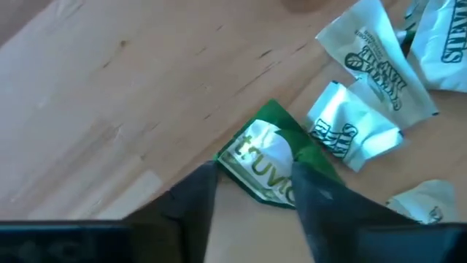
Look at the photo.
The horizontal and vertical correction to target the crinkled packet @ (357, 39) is two inches right and two inches up.
